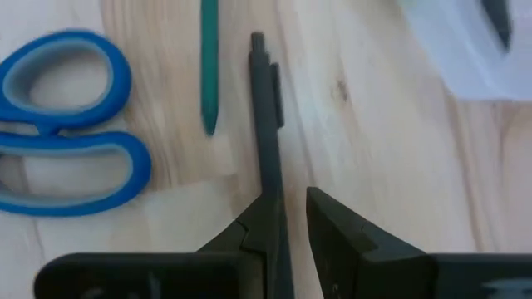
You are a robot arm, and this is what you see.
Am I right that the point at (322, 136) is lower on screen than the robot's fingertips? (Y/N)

N.

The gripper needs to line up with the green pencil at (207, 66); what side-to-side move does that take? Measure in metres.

0.037 meters to the left.

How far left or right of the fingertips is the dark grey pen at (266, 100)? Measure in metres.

0.011 meters to the left.

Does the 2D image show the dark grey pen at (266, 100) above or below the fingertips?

Above.

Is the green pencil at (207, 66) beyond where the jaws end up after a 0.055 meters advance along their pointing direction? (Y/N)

N.

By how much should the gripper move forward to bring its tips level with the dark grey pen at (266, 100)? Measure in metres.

0.027 meters.

